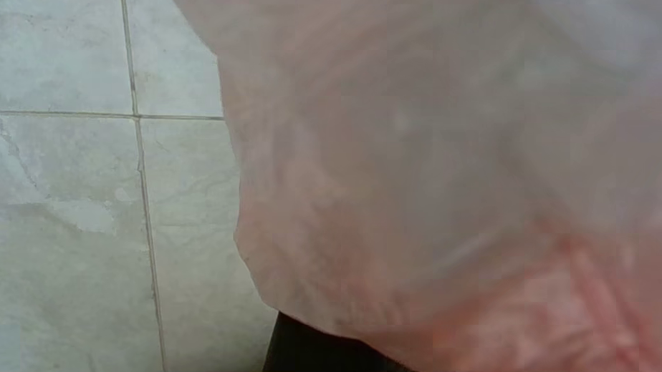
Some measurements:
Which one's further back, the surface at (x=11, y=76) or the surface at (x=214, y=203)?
The surface at (x=214, y=203)
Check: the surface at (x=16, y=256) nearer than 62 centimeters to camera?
Yes
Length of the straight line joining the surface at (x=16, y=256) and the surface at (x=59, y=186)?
8.1 centimeters
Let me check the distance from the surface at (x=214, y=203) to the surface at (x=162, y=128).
7.6 centimeters
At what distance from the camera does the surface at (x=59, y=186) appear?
35.8 centimeters
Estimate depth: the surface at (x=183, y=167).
36.5 centimeters
